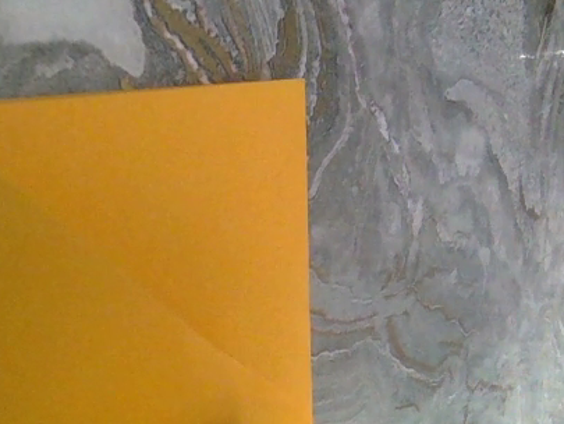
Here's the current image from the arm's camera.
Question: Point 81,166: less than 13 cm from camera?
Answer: yes

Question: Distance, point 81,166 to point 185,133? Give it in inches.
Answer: around 0.7 in

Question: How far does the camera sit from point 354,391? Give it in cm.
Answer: around 12.9 cm

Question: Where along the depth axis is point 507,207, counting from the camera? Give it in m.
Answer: around 0.205 m

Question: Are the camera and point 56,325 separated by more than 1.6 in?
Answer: yes

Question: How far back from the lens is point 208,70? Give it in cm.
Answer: around 8.1 cm

